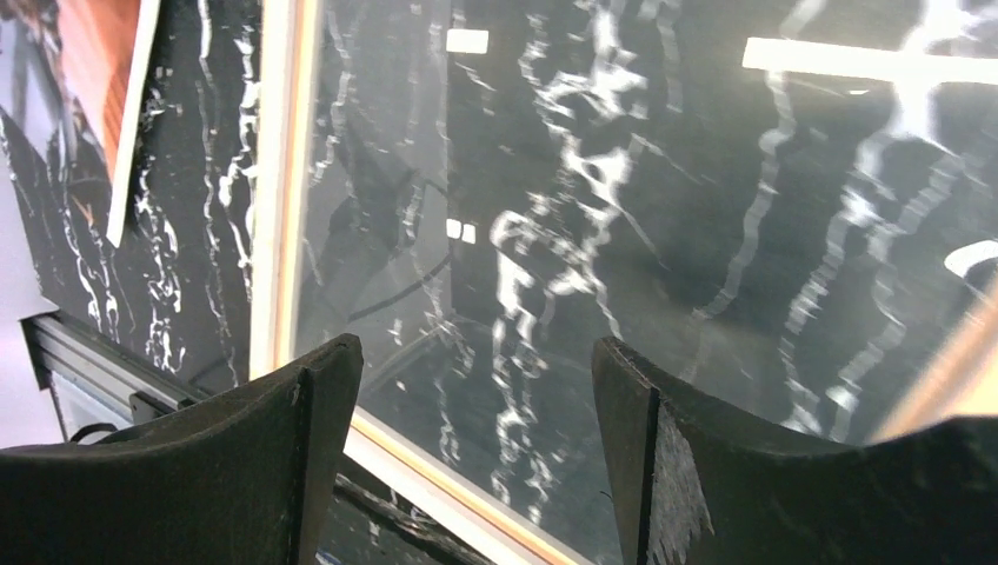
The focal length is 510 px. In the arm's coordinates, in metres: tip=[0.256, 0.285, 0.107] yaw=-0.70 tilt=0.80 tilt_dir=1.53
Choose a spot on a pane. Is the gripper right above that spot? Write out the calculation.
Pane: at (584, 185)
Going straight down, the gripper lands at: (589, 280)
Offset right in the image ~ -0.003 m
Offset up in the image ~ 0.041 m
Image right, in the arm's axes = (cos(yaw), sin(yaw)) = (cos(-0.70), sin(-0.70)) = (0.765, -0.644)
Image up, in the arm's axes = (-sin(yaw), cos(yaw)) = (0.644, 0.765)
Move = offset right * image right + offset up * image up = -0.003 * (0.765, -0.644) + 0.041 * (0.644, 0.765) = (0.024, 0.033) m
Target = tip + move = (0.256, 0.285) + (0.024, 0.033) = (0.280, 0.318) m
Length of the move = sqrt(0.024**2 + 0.033**2) = 0.041 m
Lined up (within 0.02 m)? 0.041 >= 0.02, so no
